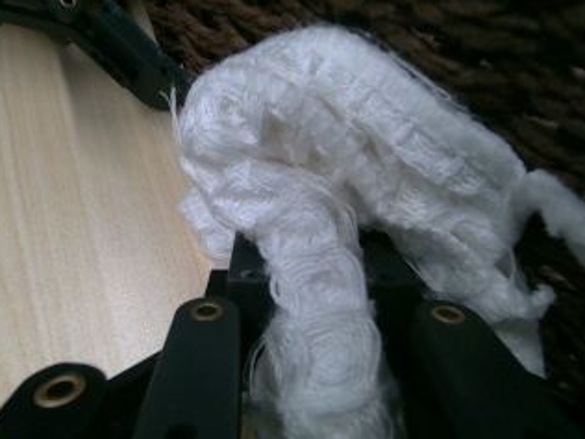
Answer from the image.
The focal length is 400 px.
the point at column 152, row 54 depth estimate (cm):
14
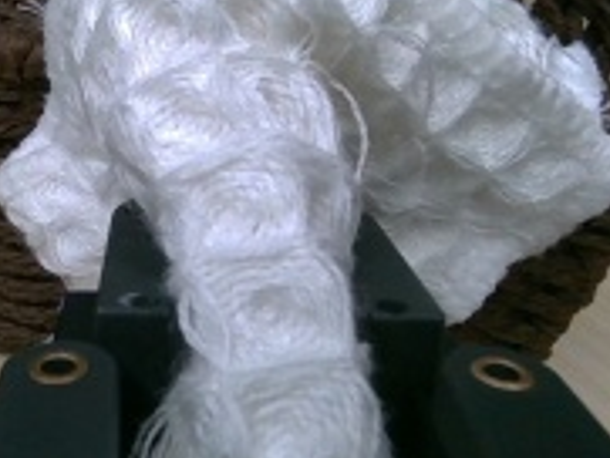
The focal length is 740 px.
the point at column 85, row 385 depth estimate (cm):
7
